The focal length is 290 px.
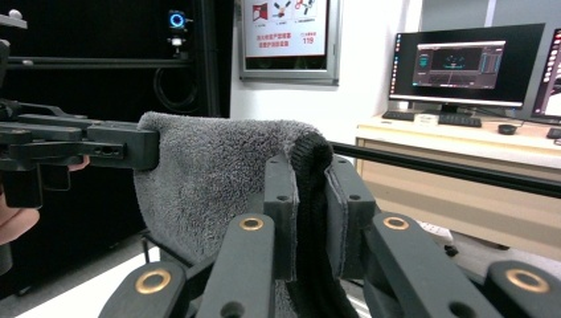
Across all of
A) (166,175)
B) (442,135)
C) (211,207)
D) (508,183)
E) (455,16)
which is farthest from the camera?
(455,16)

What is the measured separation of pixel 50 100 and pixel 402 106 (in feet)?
5.624

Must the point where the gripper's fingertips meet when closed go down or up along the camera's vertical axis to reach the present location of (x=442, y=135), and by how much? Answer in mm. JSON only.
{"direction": "up", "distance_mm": 100}

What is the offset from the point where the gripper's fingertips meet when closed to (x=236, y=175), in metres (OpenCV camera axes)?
(-0.029, 0.001, 0.024)

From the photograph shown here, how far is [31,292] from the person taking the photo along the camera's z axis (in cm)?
120.6

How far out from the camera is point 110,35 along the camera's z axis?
1180 mm

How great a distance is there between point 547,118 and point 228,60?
1473 mm

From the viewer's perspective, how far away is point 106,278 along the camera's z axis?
1.801 feet

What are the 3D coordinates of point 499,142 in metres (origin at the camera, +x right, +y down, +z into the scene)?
(0.826, -0.061, 1.073)

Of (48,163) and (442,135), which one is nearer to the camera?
(48,163)

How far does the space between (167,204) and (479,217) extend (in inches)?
53.58

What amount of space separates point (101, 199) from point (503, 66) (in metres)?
1.964

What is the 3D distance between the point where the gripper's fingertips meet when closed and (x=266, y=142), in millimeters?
22

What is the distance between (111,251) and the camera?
143.8 cm

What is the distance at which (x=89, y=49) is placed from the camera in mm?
1130

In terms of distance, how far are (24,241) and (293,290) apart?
4.878ft

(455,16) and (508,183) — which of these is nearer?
(508,183)

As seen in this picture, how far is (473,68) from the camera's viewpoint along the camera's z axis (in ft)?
4.565

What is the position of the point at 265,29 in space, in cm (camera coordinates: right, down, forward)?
(-7.8, -68.1, 151.8)

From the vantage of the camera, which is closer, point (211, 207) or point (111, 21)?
point (211, 207)

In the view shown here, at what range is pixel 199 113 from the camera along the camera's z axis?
5.163 feet

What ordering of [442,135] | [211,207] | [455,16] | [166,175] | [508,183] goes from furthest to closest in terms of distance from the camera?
[455,16]
[442,135]
[508,183]
[166,175]
[211,207]

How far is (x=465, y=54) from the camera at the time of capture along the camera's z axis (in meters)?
1.399

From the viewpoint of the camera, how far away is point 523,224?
109.3 cm

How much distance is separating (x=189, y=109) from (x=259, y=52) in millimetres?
492

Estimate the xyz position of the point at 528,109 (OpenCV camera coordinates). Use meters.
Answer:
(1.127, -0.224, 1.293)

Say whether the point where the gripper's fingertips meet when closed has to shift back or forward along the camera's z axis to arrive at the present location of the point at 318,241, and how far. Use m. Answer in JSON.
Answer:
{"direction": "back", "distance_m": 0.018}
